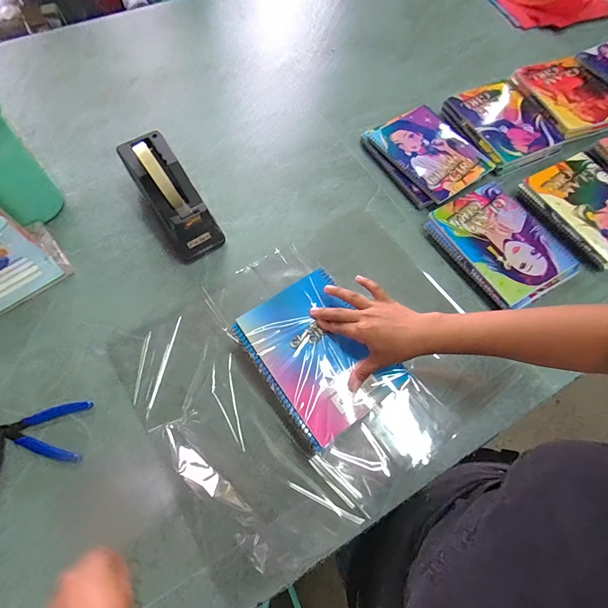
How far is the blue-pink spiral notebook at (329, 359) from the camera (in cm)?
46.0
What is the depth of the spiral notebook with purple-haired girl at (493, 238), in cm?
56.7
